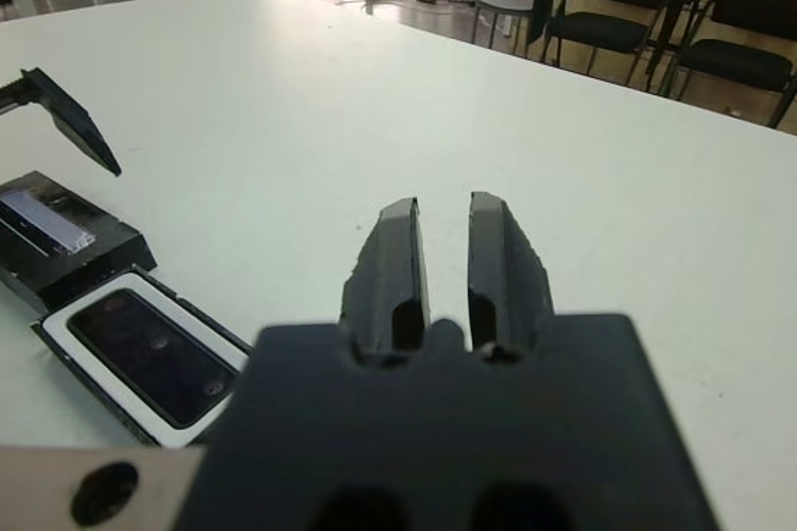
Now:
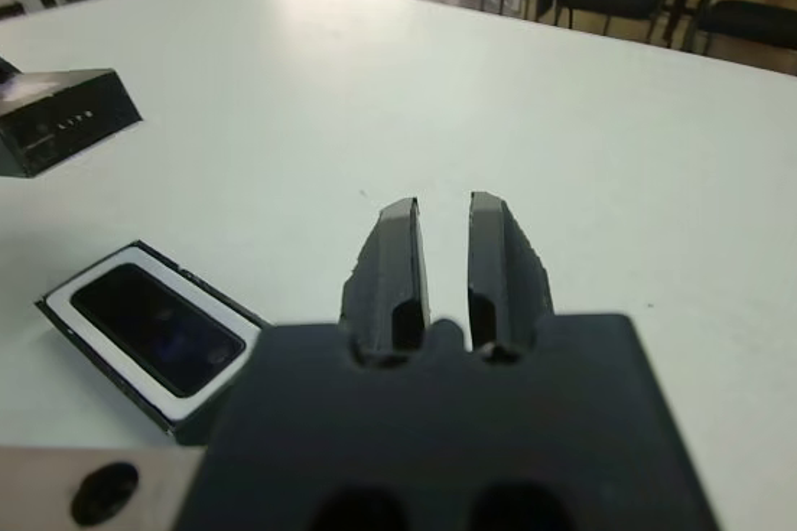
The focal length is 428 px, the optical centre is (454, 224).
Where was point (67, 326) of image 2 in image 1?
[63, 351]
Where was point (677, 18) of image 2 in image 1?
[661, 53]
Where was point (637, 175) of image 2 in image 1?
[617, 217]
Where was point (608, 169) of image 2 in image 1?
[590, 210]
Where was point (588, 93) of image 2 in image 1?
[574, 132]
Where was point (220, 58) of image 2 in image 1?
[217, 76]
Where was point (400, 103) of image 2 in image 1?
[394, 133]
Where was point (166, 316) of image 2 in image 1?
[163, 345]
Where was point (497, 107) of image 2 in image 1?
[487, 142]
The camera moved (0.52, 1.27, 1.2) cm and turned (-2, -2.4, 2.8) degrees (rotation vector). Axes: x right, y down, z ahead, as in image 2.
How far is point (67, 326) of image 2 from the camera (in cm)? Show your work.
Match in image 1: (63, 351)
Lens distortion: small
Without the rotation = (63, 351) rotated by (2, 2.4, -2.8) degrees = (104, 348)
Disparity in x = 104 - 67 = 37 px
Pixels from centre = 104 - 454 = -350 px
Depth = (focal length · move right - pixels from centre · move ahead) / disparity = (428 · 0.52 - (-350) · 1.2) / 37 = (222.56 - (-420)) / 37 = 642.56 / 37 = 17.4 cm
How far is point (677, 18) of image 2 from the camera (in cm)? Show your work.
Match in image 1: (661, 53)
Lens distortion: small
Without the rotation = (661, 53) rotated by (2, 2.4, -2.8) degrees = (678, 21)
Disparity in y = 21 - 18 = 3 px, too small to triangulate
Depth by eye ≈ 206.1 cm
